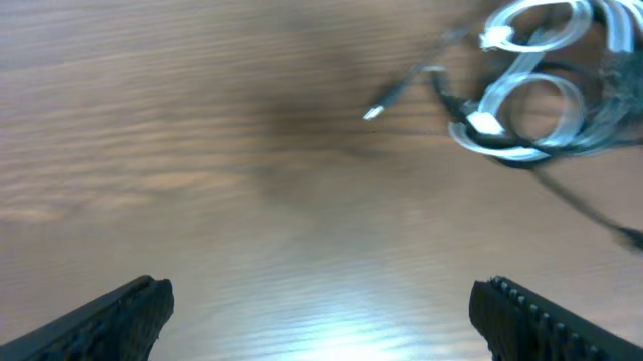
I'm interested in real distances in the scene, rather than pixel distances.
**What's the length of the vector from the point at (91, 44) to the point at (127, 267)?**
About 8.2 inches

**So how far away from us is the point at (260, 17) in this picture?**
About 12.1 inches

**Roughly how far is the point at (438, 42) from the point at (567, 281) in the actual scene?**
About 9.3 inches

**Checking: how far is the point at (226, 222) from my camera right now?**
About 10.8 inches

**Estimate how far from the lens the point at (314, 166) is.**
About 11.1 inches

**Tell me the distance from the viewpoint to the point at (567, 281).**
About 10.5 inches

